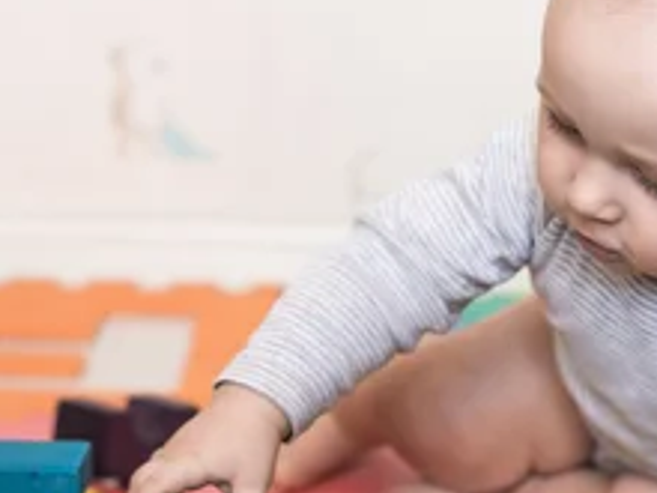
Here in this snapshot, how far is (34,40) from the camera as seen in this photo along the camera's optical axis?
1845 millimetres

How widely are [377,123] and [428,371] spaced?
0.55 metres

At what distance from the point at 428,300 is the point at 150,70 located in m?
0.71

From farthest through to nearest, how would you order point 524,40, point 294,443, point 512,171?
point 524,40 > point 294,443 > point 512,171

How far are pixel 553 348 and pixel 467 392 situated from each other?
0.06m

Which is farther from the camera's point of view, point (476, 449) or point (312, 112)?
point (312, 112)

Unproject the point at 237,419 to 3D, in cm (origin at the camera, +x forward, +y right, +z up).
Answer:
(111, -5, -9)

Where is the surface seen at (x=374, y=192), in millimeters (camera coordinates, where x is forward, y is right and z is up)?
(1844, 42, 48)

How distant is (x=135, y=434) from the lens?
55.6 inches

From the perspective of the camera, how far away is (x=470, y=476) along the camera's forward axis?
132 cm

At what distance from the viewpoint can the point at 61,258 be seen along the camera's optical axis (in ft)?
6.16

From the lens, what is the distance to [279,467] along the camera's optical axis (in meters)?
1.41

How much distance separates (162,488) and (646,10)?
345 mm

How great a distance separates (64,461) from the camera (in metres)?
1.11

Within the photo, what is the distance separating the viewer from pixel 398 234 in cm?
119

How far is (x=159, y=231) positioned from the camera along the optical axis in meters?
1.87

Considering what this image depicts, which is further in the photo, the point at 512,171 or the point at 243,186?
the point at 243,186

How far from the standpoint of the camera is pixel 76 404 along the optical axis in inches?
55.6

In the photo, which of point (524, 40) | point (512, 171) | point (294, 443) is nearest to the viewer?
point (512, 171)

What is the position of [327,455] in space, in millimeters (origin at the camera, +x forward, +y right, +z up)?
(1416, -1, -144)

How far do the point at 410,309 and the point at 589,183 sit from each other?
0.22 metres

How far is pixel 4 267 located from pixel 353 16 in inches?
15.5
